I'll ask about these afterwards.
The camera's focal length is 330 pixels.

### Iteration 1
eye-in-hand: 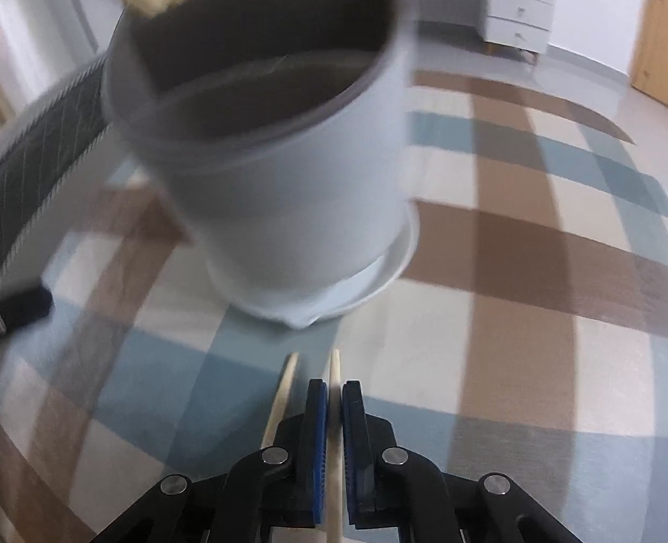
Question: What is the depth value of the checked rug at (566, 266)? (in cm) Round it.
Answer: 16

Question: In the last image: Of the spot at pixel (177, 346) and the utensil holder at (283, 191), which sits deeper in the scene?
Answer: spot at pixel (177, 346)


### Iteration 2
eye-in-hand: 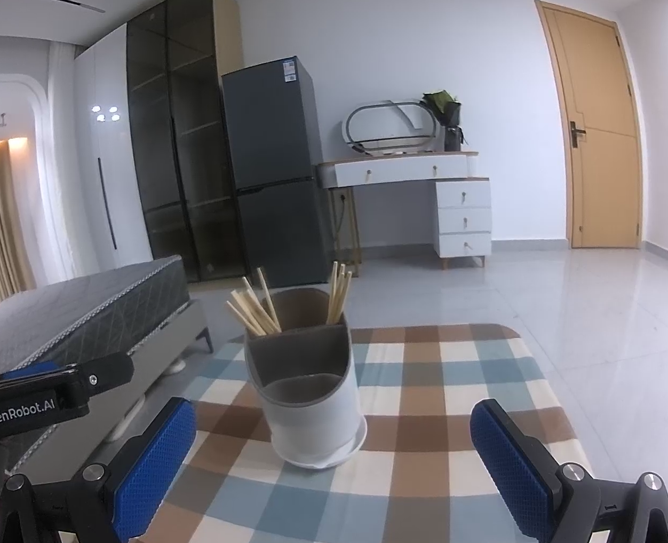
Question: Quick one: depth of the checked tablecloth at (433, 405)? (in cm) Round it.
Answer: 40

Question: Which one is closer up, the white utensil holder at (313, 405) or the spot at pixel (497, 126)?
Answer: white utensil holder at (313, 405)

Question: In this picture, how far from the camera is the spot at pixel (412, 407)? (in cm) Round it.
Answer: 40

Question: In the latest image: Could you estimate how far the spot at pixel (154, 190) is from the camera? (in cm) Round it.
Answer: 206

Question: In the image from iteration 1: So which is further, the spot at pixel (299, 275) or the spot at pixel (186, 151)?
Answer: spot at pixel (299, 275)

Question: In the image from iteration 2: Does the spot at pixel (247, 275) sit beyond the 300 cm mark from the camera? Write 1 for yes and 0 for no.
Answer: 0

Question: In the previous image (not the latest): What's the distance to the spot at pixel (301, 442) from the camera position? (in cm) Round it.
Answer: 8

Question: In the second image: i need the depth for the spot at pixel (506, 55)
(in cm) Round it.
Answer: 183

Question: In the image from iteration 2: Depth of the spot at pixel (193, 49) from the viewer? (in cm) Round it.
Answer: 171

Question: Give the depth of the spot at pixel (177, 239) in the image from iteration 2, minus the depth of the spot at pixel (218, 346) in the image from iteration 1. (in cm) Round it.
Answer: 199

